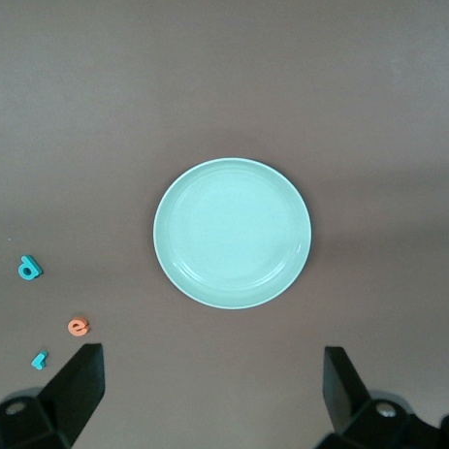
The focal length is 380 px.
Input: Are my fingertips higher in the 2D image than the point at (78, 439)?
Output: Yes
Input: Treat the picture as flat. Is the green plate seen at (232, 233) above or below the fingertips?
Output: Above
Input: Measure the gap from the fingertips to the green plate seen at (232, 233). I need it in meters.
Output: About 0.331 m
